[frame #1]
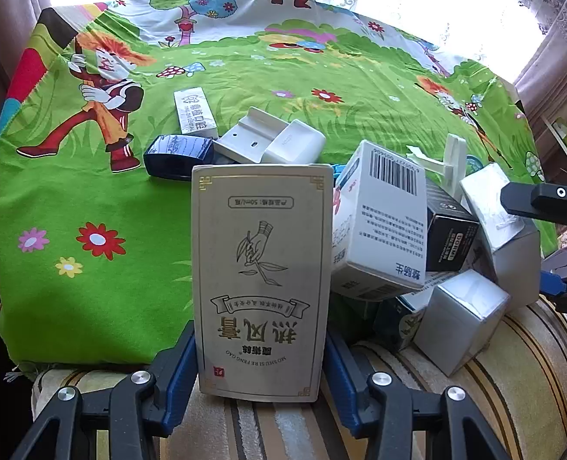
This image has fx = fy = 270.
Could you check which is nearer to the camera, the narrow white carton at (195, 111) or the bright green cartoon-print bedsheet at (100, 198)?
The bright green cartoon-print bedsheet.
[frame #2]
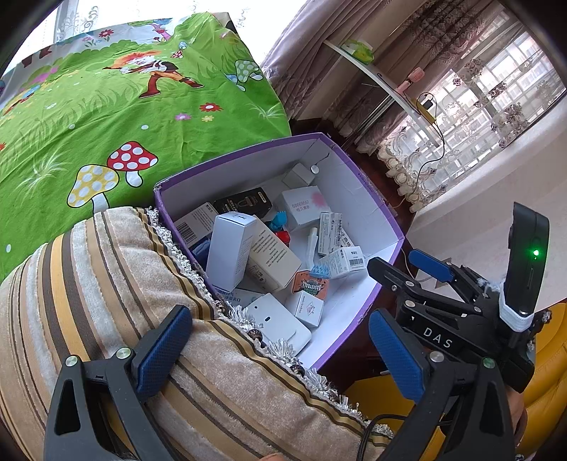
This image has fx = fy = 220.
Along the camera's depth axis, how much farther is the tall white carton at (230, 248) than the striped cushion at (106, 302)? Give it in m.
Approx. 0.150 metres.
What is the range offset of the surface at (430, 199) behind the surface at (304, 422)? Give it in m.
Approx. 1.261 metres.
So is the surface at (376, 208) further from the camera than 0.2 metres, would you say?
Yes.
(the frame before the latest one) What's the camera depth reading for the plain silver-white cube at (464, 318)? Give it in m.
Approx. 0.102 metres.
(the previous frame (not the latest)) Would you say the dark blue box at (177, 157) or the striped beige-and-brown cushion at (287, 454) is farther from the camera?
The dark blue box.
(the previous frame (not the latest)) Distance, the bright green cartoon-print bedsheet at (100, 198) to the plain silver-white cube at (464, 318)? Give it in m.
Approx. 0.245 metres.
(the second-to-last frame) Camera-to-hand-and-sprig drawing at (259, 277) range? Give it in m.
Approx. 0.095 metres.
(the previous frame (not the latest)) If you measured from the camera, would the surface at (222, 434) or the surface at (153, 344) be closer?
The surface at (222, 434).
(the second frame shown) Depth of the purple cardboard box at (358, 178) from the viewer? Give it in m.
Approx. 0.357 metres.
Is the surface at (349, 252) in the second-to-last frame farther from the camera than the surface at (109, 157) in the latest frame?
No.
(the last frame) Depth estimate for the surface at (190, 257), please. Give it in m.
Approx. 0.177 metres.
